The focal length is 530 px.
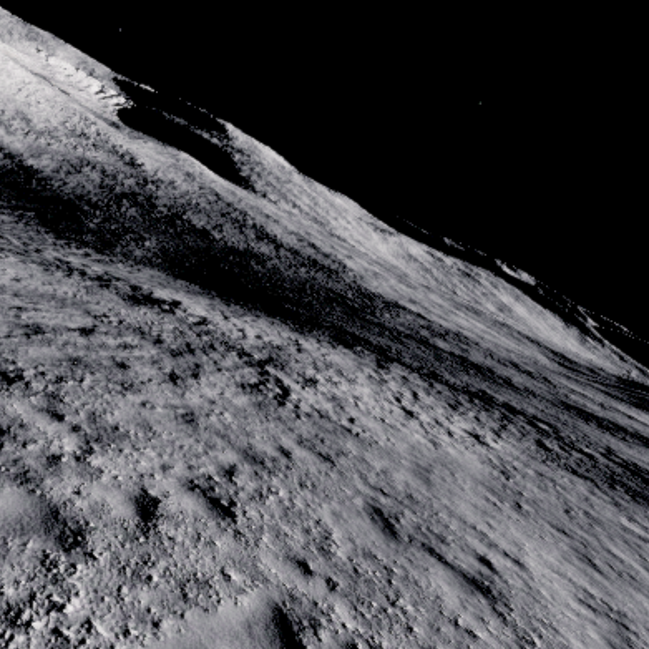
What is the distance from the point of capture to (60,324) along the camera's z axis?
43.2 feet

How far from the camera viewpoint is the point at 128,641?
421 centimetres

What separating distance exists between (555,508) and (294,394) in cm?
826

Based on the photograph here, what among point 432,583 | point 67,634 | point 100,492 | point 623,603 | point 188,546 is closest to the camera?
point 67,634

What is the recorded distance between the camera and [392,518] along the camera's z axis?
9054 millimetres

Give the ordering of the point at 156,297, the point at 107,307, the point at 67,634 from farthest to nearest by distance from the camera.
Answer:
the point at 156,297, the point at 107,307, the point at 67,634

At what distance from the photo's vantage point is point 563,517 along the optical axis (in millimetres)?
14222

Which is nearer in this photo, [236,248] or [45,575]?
[45,575]

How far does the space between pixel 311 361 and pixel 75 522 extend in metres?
18.7

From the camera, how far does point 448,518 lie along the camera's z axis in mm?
10285

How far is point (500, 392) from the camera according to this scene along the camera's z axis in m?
39.4

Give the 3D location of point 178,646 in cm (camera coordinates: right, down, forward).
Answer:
(-119, 266, 435)

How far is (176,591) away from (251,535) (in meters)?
1.67

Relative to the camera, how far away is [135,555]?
5331mm

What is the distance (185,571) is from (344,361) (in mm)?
23342

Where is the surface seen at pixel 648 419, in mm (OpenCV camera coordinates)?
(41347, 12134, 64772)

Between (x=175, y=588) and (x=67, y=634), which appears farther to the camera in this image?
(x=175, y=588)

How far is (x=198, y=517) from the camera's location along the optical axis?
6553 mm

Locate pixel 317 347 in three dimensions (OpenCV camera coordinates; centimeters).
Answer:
(-29, 139, 3050)

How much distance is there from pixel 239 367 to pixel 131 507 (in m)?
10.4

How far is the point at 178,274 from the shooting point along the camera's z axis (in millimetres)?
52585

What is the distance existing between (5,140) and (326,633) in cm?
9105

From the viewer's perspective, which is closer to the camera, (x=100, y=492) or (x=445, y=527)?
(x=100, y=492)
